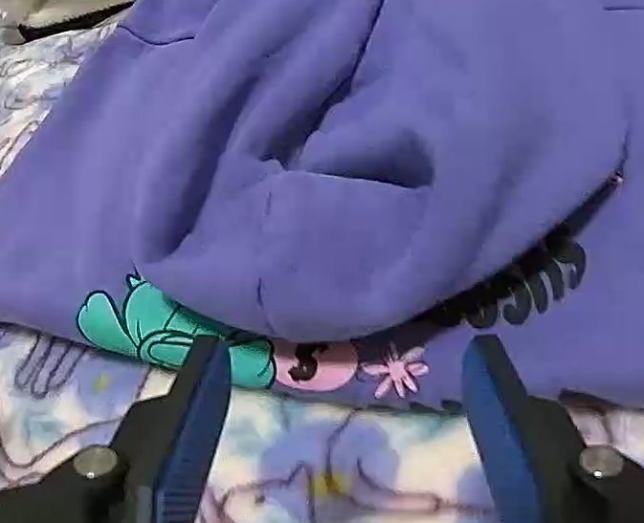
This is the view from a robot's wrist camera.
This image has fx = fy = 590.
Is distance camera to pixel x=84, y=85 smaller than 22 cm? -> No.
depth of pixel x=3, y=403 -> 27.4 cm.
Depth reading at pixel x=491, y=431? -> 9.7 cm.
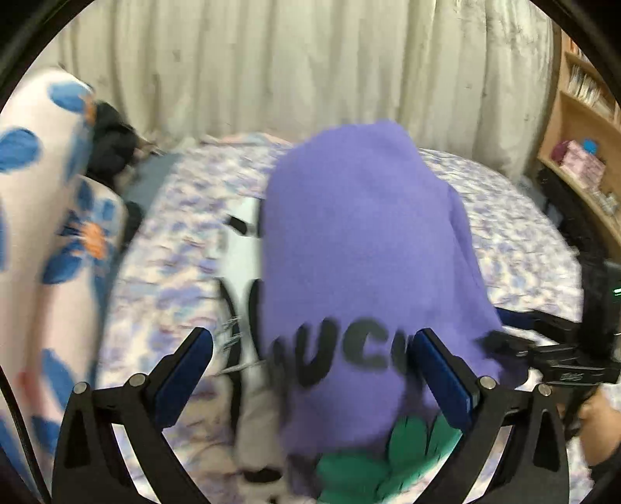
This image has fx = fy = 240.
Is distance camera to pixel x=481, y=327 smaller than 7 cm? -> No.
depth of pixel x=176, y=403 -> 7.1 cm.
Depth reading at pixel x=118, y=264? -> 34.6 cm.
